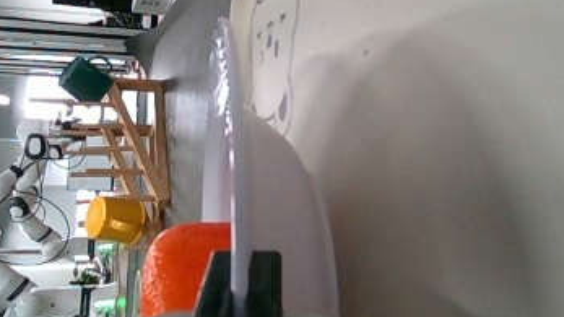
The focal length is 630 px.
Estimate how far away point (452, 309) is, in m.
0.167
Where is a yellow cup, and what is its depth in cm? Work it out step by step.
Pixel: (116, 218)
Edge pixels: (88, 214), (144, 223)
Size in the image = sqrt((144 - 88)**2 + (223 - 214)**2) = 57 px
Actual size ~ 8.7 cm
Distance from the camera = focal length * actual size / size in the image = 630 * 8.7 / 57 = 96.2 cm
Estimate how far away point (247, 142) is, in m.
0.189
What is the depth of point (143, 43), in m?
1.414
